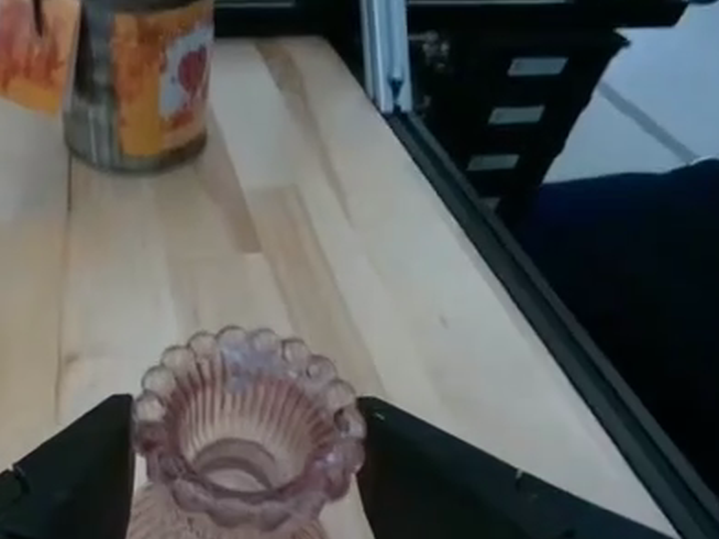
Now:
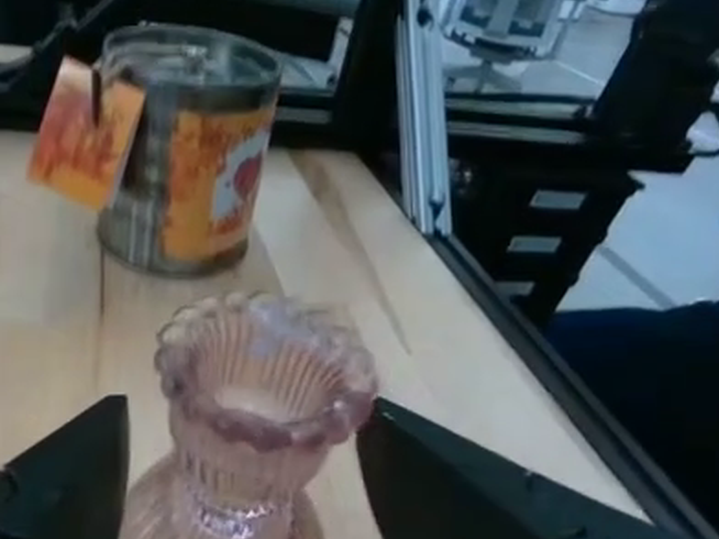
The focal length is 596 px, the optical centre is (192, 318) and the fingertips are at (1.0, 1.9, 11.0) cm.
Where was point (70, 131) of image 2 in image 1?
[18, 41]
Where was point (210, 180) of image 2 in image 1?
[154, 78]
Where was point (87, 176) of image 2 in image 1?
[39, 85]
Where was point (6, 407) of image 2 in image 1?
out of view
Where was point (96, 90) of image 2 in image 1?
out of view
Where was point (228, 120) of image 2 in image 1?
[163, 16]
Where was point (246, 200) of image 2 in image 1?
[196, 94]
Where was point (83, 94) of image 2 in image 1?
[25, 4]
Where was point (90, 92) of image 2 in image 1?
[31, 2]
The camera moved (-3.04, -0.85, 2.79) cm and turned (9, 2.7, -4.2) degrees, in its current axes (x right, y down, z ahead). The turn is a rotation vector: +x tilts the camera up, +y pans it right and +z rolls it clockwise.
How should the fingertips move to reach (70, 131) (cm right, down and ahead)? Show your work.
Same point in image 1: (18, 41)
Lens distortion: small
Without the rotation = (18, 41) rotated by (-9, -2.7, 4.2) degrees = (15, 133)
Shift in x = 15 - 70 = -55 px
Pixels from centre = 15 - 192 = -177 px
Depth = (focal length * move right - pixels from centre * move ahead) / shift = (596 * (-3.04) - (-177) * 2.79) / (-55) = (-1811.84 - (-493.83)) / (-55) = -1318.01 / (-55) = 24.0 cm
Right of the camera = (x - centre x) * depth / focal length = (70 - 192) * 24.0 / 596 = -4.9 cm
Down from the camera = (y - centre y) * depth / focal length = (131 - 318) * 24.0 / 596 = -7.5 cm
Offset = (right, down, depth) - fingertips = (-4.9, -7.5, 24.0) - (1.0, 1.9, 11.0) = (-5.9, -9.4, 13.0) cm
Between the fingers? no
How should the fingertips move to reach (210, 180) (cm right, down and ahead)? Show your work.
Same point in image 1: (154, 78)
Lens distortion: small
Without the rotation = (154, 78) rotated by (-9, -2.7, 4.2) degrees = (142, 177)
Shift in x = 142 - 210 = -68 px
Pixels from centre = 142 - 192 = -50 px
Depth = (focal length * move right - pixels from centre * move ahead) / shift = (596 * (-3.04) - (-50) * 2.79) / (-68) = (-1811.84 - (-139.5)) / (-68) = -1672.34 / (-68) = 24.6 cm
Right of the camera = (x - centre x) * depth / focal length = (210 - 192) * 24.6 / 596 = 0.7 cm
Down from the camera = (y - centre y) * depth / focal length = (180 - 318) * 24.6 / 596 = -5.7 cm
Offset = (right, down, depth) - fingertips = (0.7, -5.7, 24.6) - (1.0, 1.9, 11.0) = (-0.3, -7.6, 13.6) cm
Between the fingers? no
